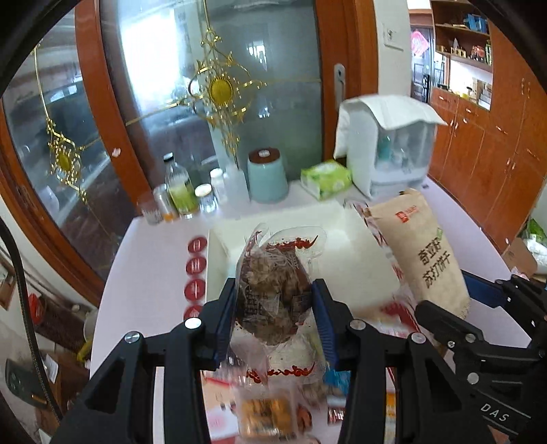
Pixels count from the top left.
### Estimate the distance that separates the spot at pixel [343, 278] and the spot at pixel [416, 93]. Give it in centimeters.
304.3cm.

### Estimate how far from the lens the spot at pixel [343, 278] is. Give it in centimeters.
40.4cm.

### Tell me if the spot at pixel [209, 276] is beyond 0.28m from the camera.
Yes.

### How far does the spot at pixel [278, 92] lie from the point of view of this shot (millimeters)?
514mm.

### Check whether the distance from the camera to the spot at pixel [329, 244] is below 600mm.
Yes.

